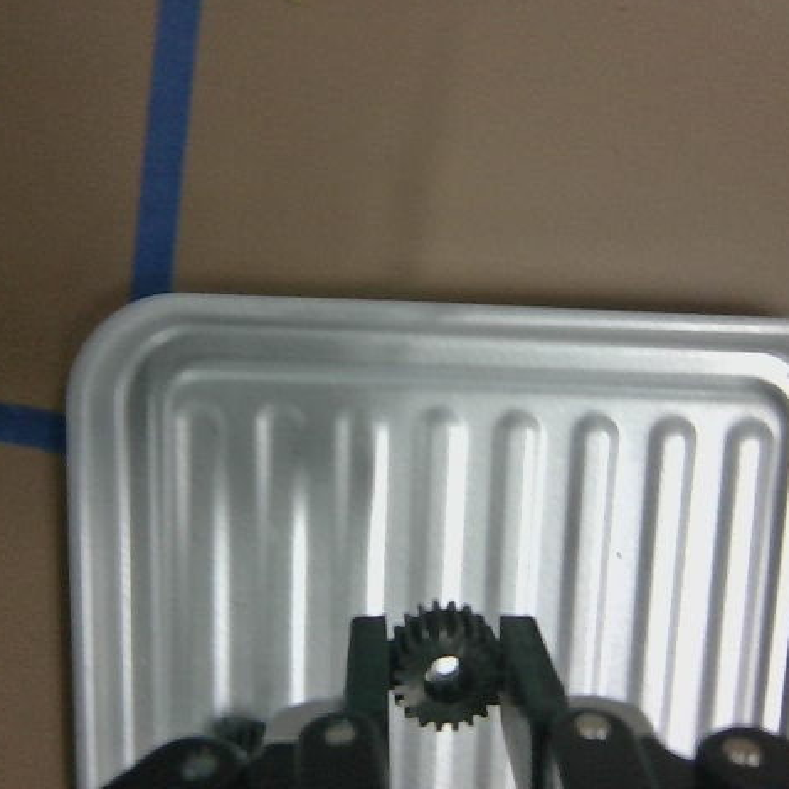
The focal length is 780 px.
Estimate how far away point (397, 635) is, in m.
0.159
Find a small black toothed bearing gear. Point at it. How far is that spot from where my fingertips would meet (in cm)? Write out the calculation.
Where the fingertips would meet: at (443, 669), depth: about 16.0 cm
Small black toothed bearing gear: at (446, 655), depth: about 15.5 cm
Ahead = object depth - fingertip depth = 15.5 - 16.0 = -0.5 cm
Right of the fingertips: about 0.0 cm
Down from the fingertips: about -0.5 cm
Straight-line distance = sqrt(ahead^2 + right^2 + down^2) = sqrt((-0.5)^2 + 0.0^2 + (-0.5)^2) = 0.7 cm
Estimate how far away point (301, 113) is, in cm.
19.1
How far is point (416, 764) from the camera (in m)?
0.216
